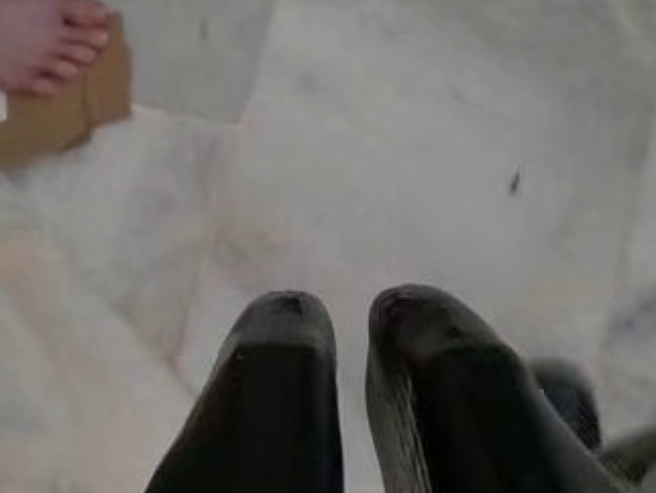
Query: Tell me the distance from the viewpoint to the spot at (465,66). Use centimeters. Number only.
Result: 68.9
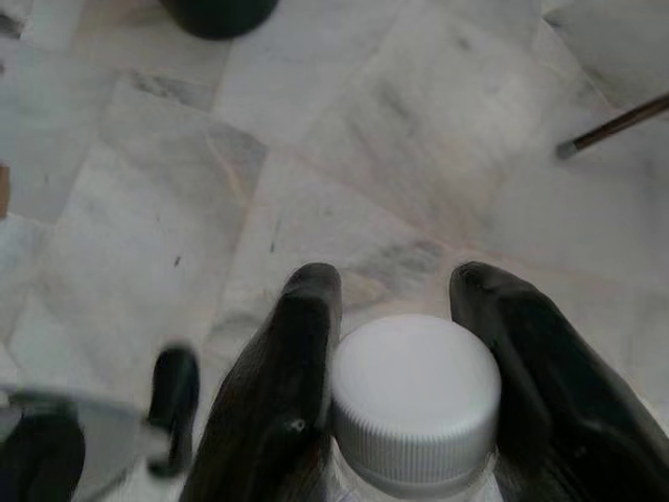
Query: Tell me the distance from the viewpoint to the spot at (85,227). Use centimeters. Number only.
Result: 72.7
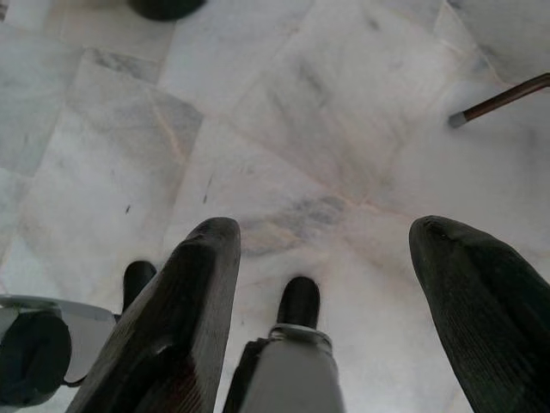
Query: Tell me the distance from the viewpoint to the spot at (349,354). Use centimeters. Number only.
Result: 63.1
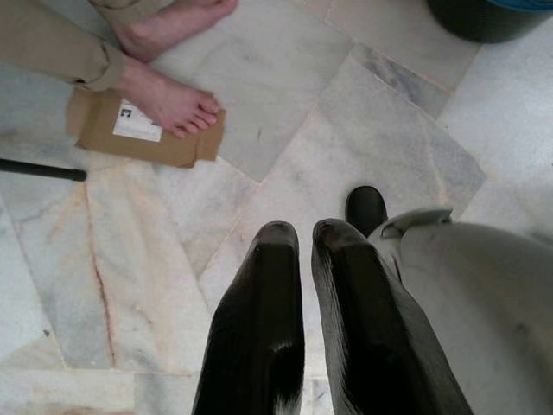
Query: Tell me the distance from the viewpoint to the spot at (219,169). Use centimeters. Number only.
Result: 66.5
